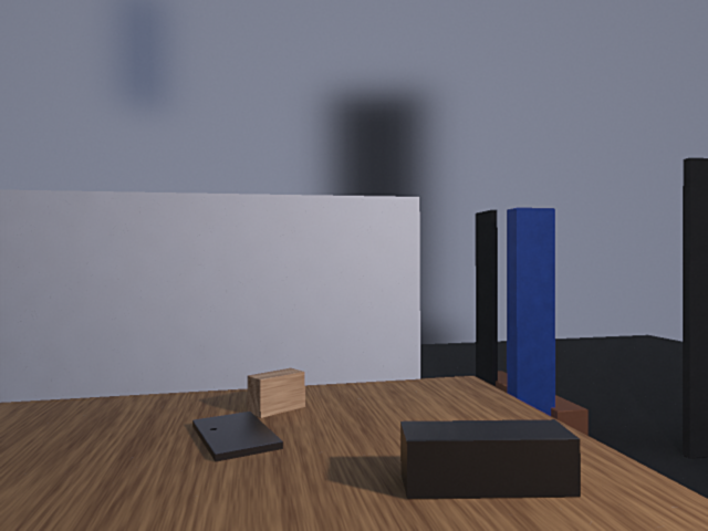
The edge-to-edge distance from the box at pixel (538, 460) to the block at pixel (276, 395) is 8.7 inches.
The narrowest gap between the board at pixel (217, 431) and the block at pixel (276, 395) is 0.3 inches.
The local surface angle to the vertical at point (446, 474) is 0 deg.
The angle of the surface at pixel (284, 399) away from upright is 0 deg.
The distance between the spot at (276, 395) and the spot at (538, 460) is 12.9 inches.
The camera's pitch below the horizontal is 1 deg.
